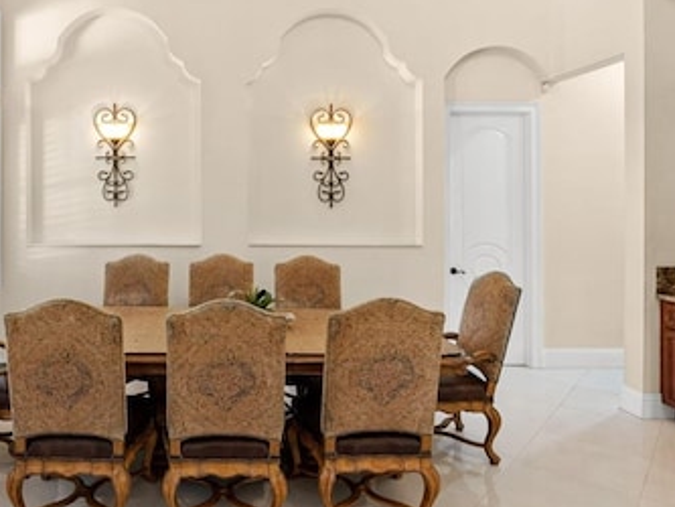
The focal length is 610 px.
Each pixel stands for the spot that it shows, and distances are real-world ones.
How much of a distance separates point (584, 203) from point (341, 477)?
12.3 feet

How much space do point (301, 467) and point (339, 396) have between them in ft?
2.77

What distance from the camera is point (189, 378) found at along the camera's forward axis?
8.21 ft

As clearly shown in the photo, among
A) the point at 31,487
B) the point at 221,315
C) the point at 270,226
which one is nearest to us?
the point at 221,315

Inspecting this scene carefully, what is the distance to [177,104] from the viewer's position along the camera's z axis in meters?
4.97

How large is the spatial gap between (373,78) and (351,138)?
57 cm

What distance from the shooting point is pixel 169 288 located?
193 inches

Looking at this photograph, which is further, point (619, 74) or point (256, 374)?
point (619, 74)

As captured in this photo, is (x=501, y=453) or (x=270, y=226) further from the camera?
(x=270, y=226)

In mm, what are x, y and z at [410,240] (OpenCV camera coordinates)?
(584, -133, 5463)

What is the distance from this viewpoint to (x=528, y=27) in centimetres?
547

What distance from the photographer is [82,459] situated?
253 cm

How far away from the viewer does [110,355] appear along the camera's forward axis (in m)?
2.45

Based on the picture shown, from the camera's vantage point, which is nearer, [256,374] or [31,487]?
[256,374]

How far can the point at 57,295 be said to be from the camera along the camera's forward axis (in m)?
4.87

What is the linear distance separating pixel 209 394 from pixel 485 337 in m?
1.85

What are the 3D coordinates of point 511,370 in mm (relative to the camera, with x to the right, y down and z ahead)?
(1468, 998, 5890)

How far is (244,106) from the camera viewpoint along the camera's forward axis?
5005mm

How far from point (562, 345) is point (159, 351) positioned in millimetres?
4191

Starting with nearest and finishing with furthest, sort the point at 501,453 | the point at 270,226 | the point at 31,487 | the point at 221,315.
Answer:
the point at 221,315, the point at 31,487, the point at 501,453, the point at 270,226

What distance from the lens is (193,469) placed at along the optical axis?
260 centimetres

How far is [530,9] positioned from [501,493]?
3.97m

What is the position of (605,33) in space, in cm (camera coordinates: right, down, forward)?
(197, -169, 492)
